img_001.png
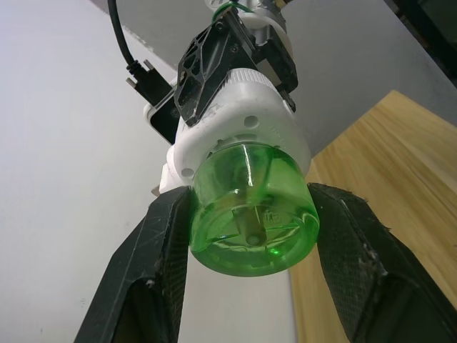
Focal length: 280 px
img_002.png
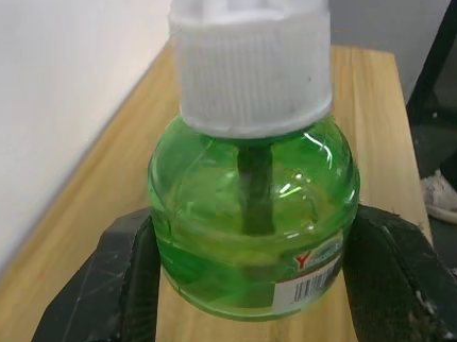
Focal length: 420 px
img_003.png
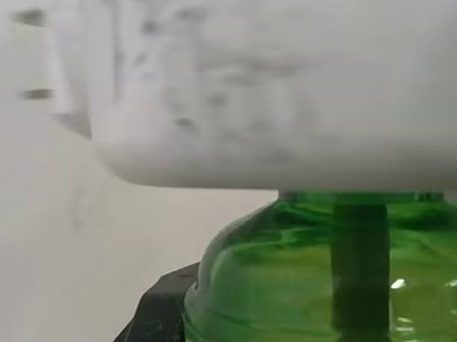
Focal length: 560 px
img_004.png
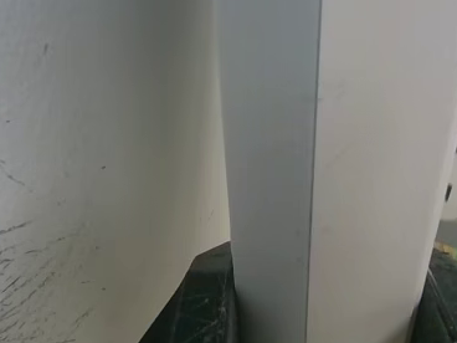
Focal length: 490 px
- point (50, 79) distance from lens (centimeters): 9.3
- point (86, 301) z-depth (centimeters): 12.0
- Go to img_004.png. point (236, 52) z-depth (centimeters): 5.8
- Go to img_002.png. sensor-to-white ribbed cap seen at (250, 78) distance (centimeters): 6.0
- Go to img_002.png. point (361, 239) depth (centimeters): 8.3
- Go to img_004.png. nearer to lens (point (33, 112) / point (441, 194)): point (441, 194)
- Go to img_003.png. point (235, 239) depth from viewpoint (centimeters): 6.8
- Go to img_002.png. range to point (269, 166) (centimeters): 7.1
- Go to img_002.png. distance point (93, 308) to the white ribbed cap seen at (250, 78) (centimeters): 4.1
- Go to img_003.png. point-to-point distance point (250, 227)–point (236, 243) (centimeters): 0.3
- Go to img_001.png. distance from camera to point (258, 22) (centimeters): 17.6
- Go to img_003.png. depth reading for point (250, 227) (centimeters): 6.8
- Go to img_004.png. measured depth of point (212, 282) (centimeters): 7.4
